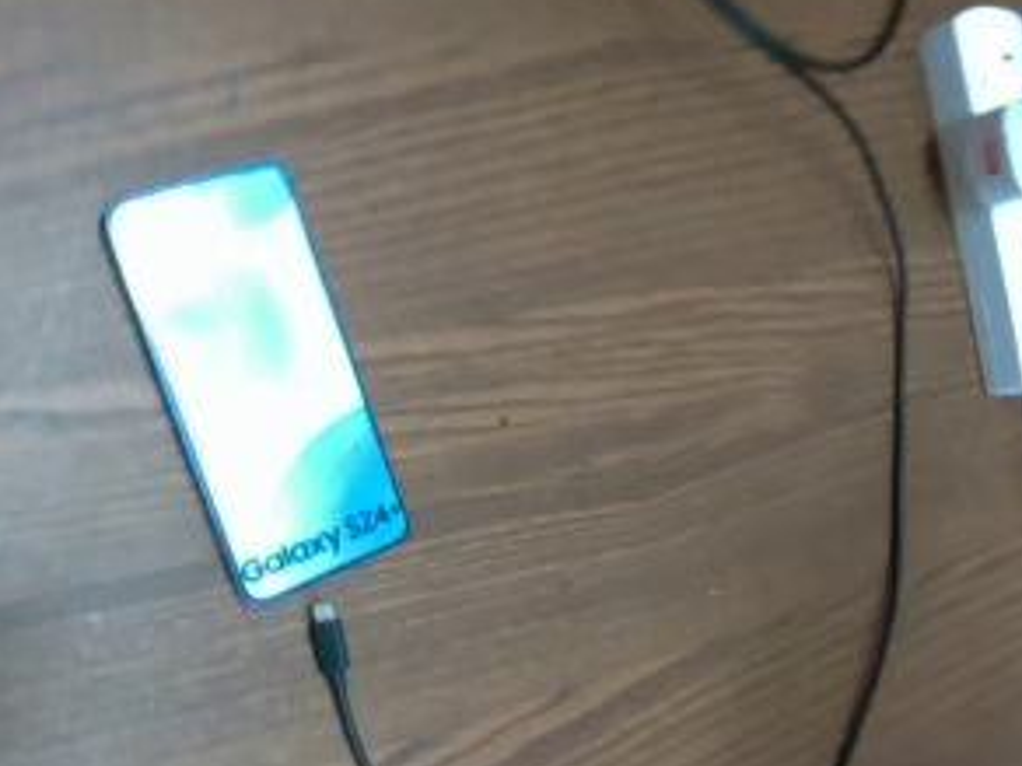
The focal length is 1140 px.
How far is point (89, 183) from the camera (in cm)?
41.8
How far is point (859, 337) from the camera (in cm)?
58.4
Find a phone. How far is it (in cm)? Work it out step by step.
Position in the image: (211, 243)
Edges: (189, 185), (330, 573)
Size in the image = sqrt((330 - 189)^2 + (573 - 185)^2) = 413 px
Physical size: about 15.7 cm
Depth = focal length * physical size / size in the image = 1140 * 15.7 / 413 = 43.3 cm
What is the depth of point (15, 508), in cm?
40.1
